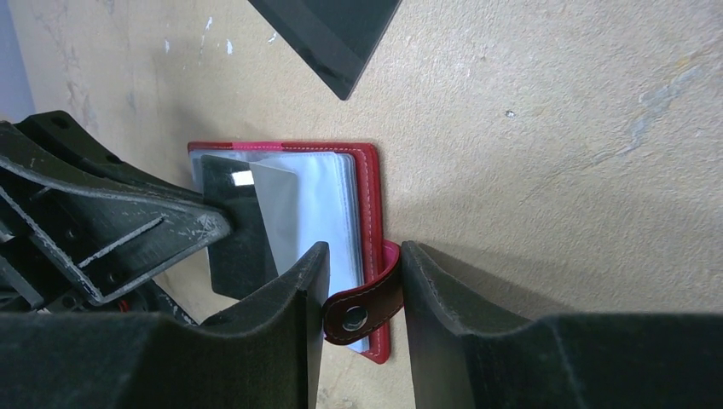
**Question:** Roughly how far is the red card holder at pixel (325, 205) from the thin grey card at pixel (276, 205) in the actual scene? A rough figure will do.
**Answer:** 32mm

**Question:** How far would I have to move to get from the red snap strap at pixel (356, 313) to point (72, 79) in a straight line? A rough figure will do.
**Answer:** 415mm

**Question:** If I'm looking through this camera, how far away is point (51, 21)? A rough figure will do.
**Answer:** 362mm

